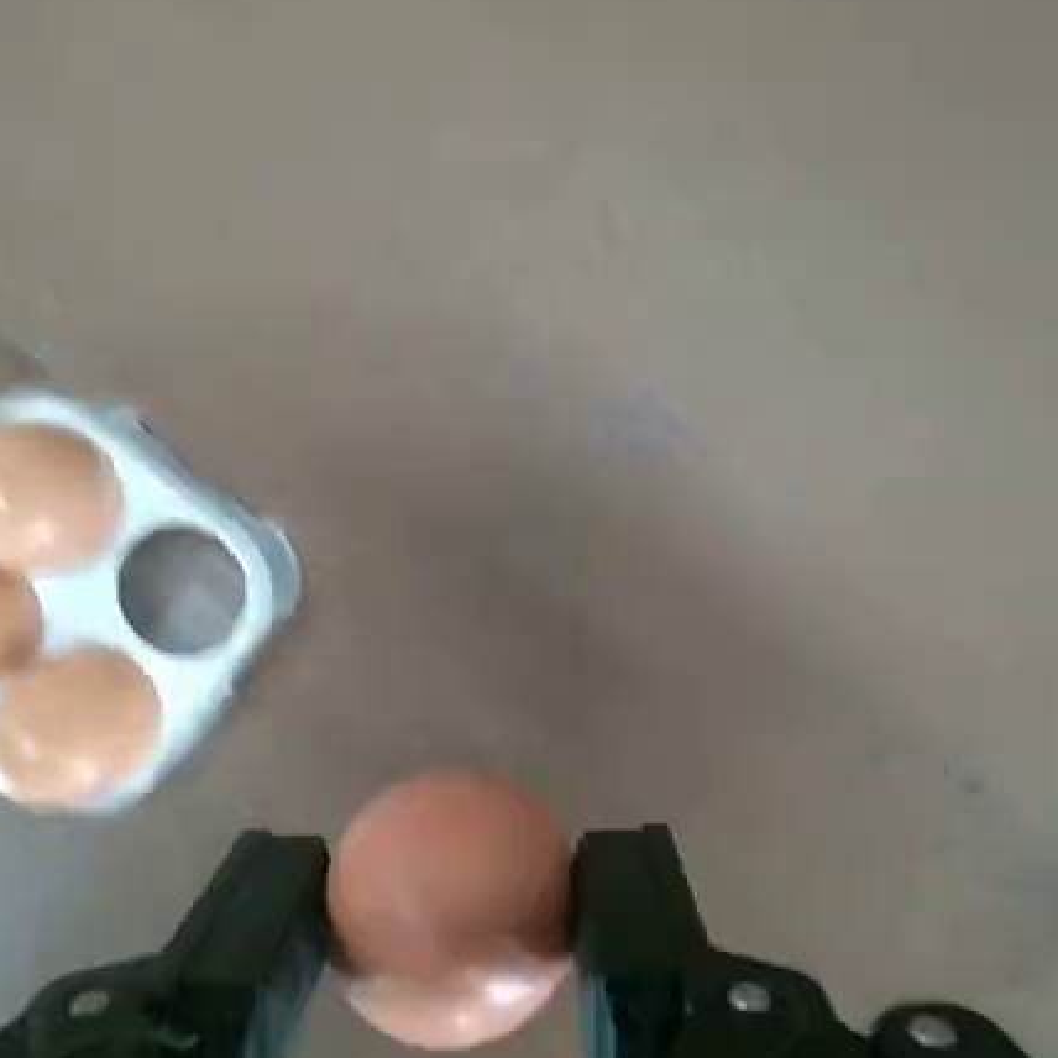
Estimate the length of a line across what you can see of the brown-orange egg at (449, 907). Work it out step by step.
Actual size ≈ 3.7 cm
Edge pixels: (449, 770), (449, 1049)
Apparent size = 1049 - 770 = 279 px
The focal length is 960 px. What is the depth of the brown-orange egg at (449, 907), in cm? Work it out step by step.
Distance = focal length * actual size / apparent size = 960 * 3.7 / 279 = 12.7 cm
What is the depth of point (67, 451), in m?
0.263
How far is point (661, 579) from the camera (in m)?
0.296
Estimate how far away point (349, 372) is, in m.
0.294
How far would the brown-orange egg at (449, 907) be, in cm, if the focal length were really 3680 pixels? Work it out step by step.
Distance = focal length * actual size / apparent size = 3680 * 3.7 / 279 = 48.8 cm
